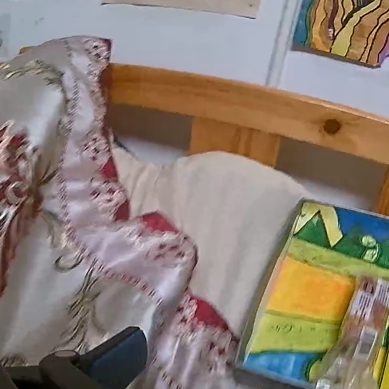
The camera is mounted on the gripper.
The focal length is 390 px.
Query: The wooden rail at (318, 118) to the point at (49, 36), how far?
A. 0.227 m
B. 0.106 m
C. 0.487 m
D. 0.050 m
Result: C.
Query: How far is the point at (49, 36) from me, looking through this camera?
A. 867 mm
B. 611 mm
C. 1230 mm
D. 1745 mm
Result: B.
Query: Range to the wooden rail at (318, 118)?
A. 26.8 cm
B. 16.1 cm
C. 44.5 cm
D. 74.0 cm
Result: C.
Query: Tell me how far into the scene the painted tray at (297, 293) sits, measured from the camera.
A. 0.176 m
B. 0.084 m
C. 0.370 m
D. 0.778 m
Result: C.
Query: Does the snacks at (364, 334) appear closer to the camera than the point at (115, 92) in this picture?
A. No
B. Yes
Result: B.
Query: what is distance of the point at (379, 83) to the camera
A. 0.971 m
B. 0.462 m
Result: B.
